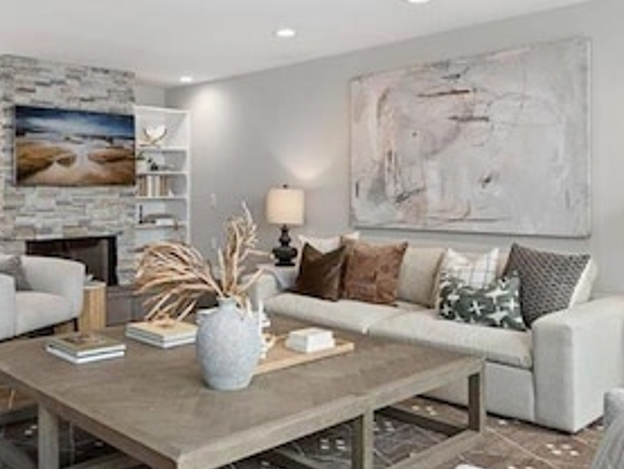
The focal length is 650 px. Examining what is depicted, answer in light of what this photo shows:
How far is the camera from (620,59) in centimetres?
411

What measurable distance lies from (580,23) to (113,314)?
13.0 ft

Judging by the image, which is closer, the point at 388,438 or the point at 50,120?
the point at 388,438

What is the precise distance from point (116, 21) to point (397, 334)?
2.79 m

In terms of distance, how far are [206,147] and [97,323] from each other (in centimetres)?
253

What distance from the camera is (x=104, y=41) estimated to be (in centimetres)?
485

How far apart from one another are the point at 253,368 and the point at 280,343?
662 mm

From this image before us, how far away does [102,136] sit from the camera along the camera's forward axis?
588 centimetres

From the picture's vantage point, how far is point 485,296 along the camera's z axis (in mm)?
3856

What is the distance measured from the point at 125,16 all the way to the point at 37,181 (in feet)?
6.44

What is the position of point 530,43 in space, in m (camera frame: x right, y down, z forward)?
(1.41, -1.26, 4.41)

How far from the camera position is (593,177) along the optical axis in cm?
424

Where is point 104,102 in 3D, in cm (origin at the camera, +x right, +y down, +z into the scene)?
(-199, -126, 591)

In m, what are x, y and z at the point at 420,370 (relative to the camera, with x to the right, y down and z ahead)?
(0.44, 0.57, 2.83)

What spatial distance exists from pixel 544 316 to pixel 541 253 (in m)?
0.53

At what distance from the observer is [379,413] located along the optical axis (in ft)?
11.5

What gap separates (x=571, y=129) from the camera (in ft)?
14.0

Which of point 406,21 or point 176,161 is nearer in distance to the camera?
point 406,21

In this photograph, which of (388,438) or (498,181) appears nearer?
(388,438)

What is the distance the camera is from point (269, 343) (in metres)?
3.07

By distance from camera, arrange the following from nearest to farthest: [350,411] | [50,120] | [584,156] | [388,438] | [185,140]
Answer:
[350,411]
[388,438]
[584,156]
[50,120]
[185,140]

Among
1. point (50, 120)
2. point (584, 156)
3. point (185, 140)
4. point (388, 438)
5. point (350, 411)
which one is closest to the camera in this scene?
point (350, 411)

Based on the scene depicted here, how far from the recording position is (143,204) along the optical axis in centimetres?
688
